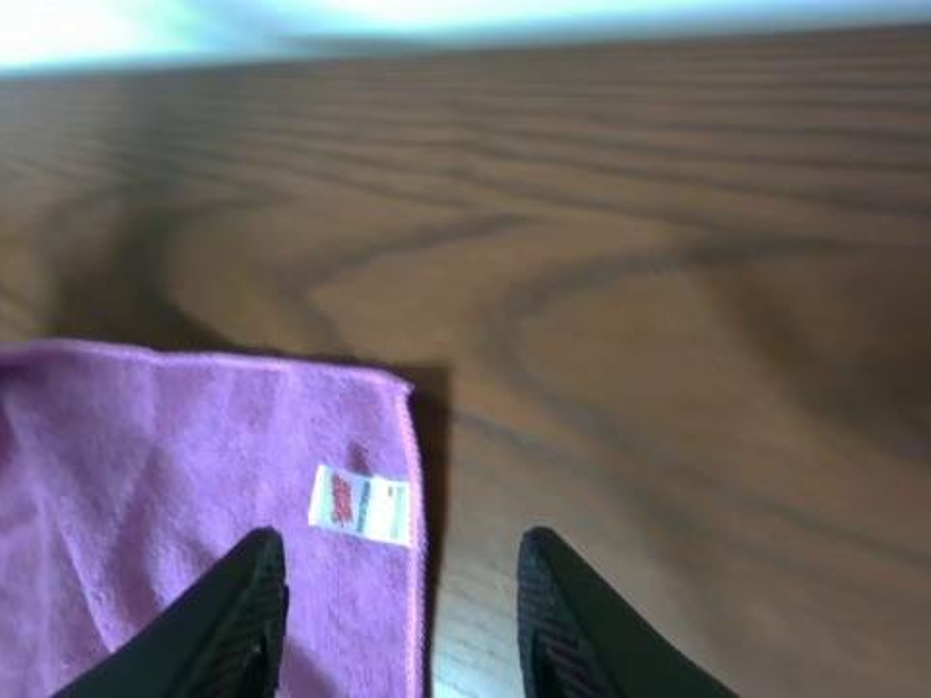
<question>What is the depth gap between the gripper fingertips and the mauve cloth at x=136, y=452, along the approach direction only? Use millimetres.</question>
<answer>about 162mm</answer>
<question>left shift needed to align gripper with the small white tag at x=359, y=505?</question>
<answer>yes</answer>
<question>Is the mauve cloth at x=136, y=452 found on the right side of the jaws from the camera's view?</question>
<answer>no</answer>
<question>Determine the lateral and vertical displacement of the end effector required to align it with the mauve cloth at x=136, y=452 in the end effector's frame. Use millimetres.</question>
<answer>left: 116mm, down: 88mm</answer>
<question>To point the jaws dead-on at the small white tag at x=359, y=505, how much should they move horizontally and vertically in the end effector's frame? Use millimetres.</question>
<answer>left: 13mm, down: 73mm</answer>
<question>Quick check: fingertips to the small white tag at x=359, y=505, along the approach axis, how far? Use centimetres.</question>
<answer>about 11cm</answer>
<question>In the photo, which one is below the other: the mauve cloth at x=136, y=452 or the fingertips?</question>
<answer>the fingertips</answer>
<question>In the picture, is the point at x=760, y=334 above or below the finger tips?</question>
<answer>above</answer>
